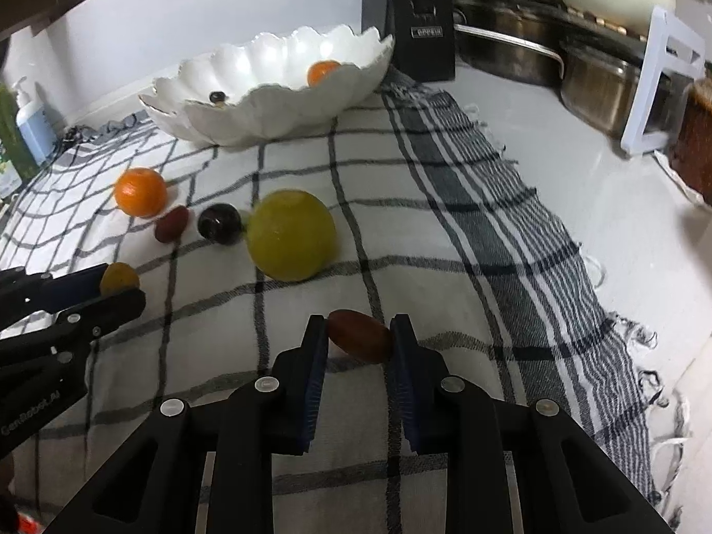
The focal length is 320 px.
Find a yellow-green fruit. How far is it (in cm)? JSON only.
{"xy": [292, 233], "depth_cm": 15.0}
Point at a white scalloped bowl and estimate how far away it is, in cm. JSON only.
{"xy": [263, 75], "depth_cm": 39.4}
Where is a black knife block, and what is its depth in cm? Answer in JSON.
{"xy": [421, 29], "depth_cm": 32.2}
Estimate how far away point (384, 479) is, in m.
0.099
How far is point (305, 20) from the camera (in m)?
0.430
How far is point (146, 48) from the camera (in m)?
0.369
